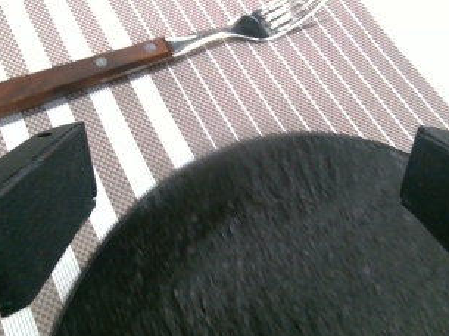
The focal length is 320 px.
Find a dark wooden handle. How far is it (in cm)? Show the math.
Location: (21, 93)
Edge pixels: (69, 64), (77, 91)
Apparent size = √((77 - 69)² + (91 - 64)²) = 28 px
True size ≈ 1.3 cm
Depth = focal length × true size / apparent size = 320 × 1.3 / 28 = 14.9 cm
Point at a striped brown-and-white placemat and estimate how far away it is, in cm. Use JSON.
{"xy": [329, 80], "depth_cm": 18.8}
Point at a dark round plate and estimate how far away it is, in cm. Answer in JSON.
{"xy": [273, 249], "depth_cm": 13.5}
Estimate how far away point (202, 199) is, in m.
0.132
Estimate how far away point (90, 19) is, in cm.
18.4
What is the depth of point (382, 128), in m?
0.180
